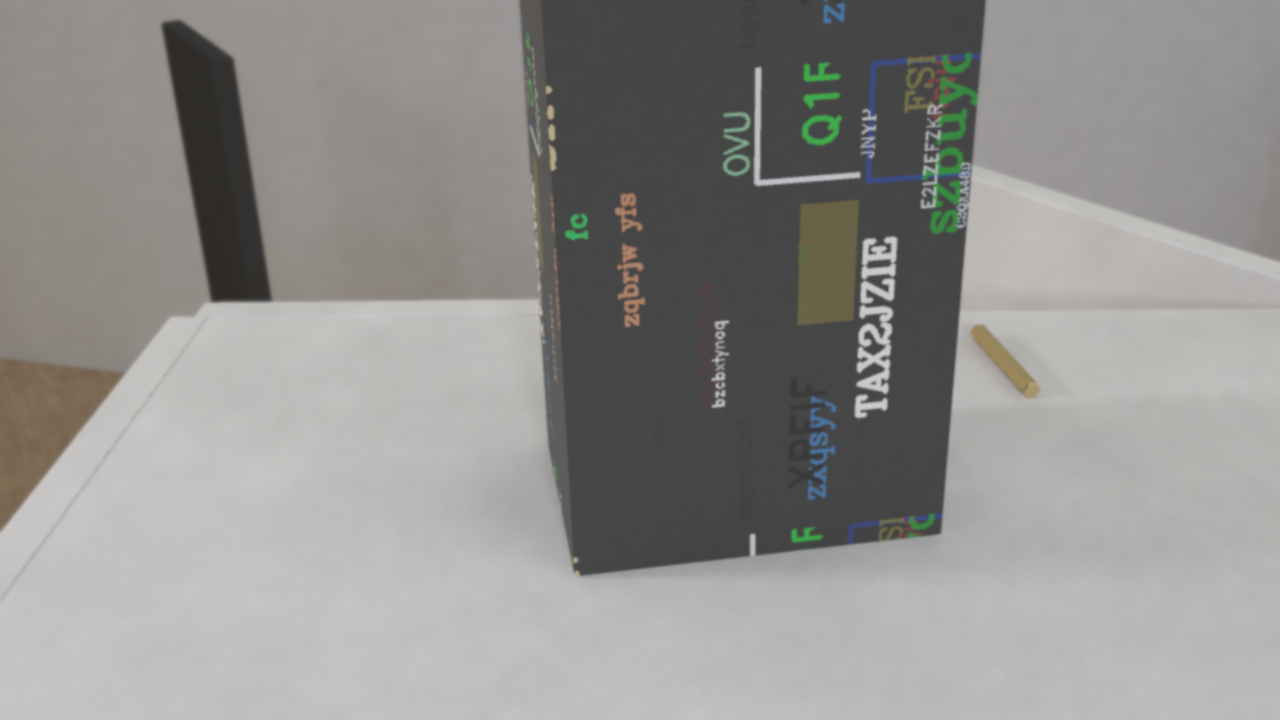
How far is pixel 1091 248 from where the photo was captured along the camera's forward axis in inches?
22.76

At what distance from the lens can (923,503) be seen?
365mm

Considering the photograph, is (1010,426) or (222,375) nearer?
(1010,426)

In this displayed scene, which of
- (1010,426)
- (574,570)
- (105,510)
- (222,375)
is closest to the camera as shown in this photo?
(574,570)

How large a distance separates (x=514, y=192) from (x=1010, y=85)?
1.141m

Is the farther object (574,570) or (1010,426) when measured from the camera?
(1010,426)

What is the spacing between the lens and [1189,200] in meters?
2.849

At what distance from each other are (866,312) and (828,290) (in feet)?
0.039

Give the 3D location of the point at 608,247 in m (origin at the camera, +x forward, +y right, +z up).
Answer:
(0.319, -0.007, 0.026)

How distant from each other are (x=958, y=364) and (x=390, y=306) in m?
0.204

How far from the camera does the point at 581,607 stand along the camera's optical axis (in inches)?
13.66

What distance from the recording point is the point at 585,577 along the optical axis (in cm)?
35.8

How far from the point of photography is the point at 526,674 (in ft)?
1.065

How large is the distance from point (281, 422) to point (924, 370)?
20.3 cm

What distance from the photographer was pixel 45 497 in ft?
1.308

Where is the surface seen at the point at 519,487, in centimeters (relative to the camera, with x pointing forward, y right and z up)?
(39.8, -3.4, -3.6)

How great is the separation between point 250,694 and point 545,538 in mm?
88

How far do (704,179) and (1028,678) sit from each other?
13.5cm

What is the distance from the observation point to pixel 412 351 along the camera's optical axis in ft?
1.568

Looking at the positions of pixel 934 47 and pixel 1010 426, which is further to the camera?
pixel 1010 426

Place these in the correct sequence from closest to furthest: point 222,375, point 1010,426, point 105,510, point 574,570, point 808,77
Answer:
point 808,77
point 574,570
point 105,510
point 1010,426
point 222,375

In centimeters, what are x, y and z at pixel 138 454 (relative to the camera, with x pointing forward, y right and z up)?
(42.0, -15.1, -2.8)

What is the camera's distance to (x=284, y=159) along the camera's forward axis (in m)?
3.402
